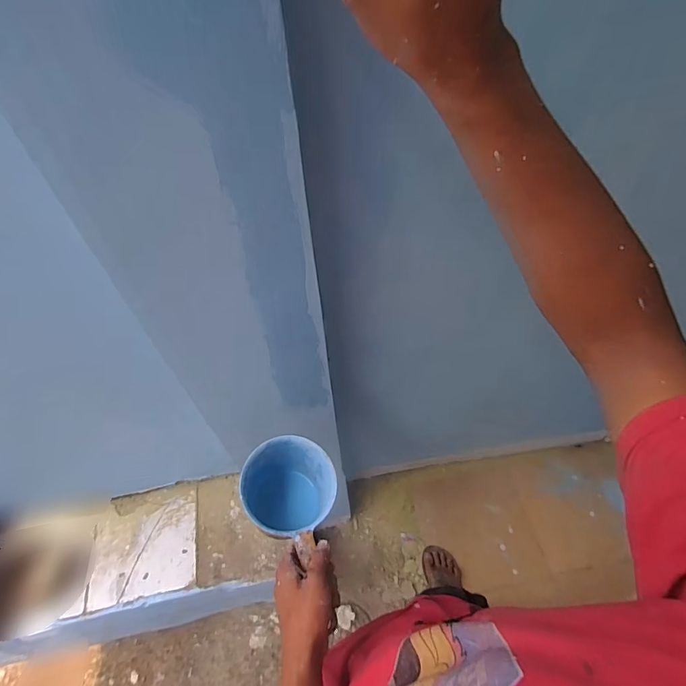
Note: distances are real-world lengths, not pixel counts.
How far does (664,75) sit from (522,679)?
1421 mm

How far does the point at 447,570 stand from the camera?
138.6 centimetres

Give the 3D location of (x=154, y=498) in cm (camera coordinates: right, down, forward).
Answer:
(-60.0, 49.4, 132.3)

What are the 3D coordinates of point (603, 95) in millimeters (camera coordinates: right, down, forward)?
(748, -711, 1194)

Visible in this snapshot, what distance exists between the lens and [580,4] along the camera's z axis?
1164mm

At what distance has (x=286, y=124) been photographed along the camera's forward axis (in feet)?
1.336

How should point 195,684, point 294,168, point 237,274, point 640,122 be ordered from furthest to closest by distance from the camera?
point 195,684 > point 640,122 > point 237,274 > point 294,168

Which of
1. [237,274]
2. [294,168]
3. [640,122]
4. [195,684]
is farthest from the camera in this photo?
[195,684]

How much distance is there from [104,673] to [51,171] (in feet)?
5.255

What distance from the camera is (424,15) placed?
0.660 feet

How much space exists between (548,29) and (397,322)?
0.954 m

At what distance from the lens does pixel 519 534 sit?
1.445 meters

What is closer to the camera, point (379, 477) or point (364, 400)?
point (364, 400)

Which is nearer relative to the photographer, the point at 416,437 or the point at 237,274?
the point at 237,274

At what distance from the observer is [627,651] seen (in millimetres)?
226

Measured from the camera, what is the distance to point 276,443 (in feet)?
2.123

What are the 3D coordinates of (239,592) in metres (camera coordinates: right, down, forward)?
(-0.302, 0.730, 1.215)

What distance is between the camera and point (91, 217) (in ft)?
1.423

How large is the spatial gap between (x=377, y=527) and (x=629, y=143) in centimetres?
146.8

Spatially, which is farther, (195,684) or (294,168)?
(195,684)

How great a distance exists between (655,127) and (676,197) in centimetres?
20.0

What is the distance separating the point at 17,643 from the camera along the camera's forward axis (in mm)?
1202

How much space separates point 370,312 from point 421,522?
2.641 feet
